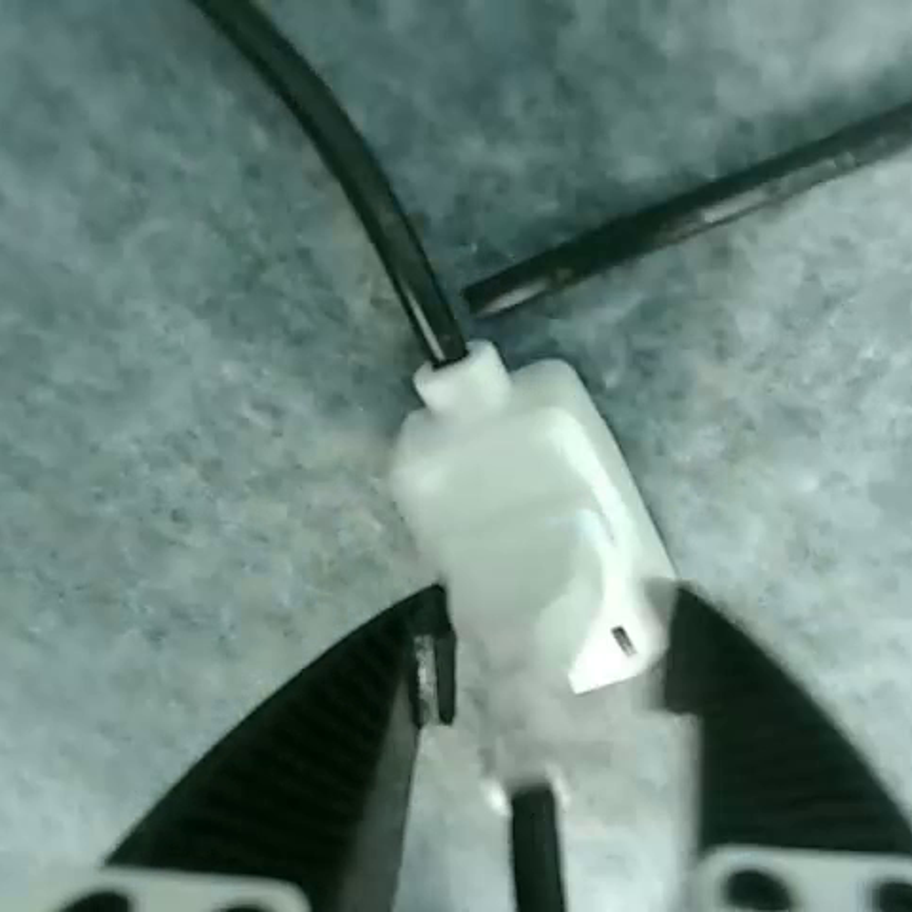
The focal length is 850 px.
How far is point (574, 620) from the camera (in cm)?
11.2
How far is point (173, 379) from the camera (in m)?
0.125
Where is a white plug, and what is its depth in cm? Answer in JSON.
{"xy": [517, 494], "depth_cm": 11.1}
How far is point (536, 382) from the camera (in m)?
0.111
